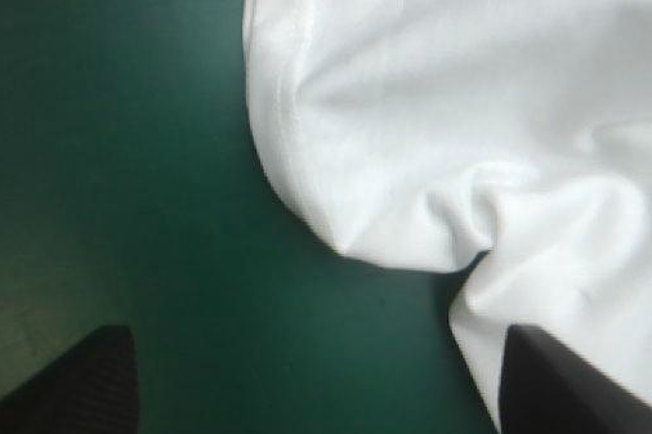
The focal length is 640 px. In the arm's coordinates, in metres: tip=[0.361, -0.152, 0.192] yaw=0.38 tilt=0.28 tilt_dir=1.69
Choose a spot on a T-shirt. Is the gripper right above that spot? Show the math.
T-shirt: pixel (491, 93)
Where the gripper would land: (300, 267)
Gap right in the picture ≈ 0.066 m
Gap up in the picture ≈ 0.059 m
Picture right, in the arm's axes = (cos(yaw), sin(yaw)) = (cos(0.38), sin(0.38)) = (0.929, 0.371)
Picture up, in the arm's axes = (-sin(yaw), cos(yaw)) = (-0.371, 0.929)
Move = gap right × picture right + gap up × picture up = 0.066 × (0.929, 0.371) + 0.059 × (-0.371, 0.929) = (0.039, 0.079) m
Target = tip + move = (0.361, -0.152) + (0.039, 0.079) = (0.400, -0.073) m
Distance to move = √(0.039² + 0.079²) = 0.088 m
Lined up (within 0.02 m)? 0.088 ≥ 0.02, so no
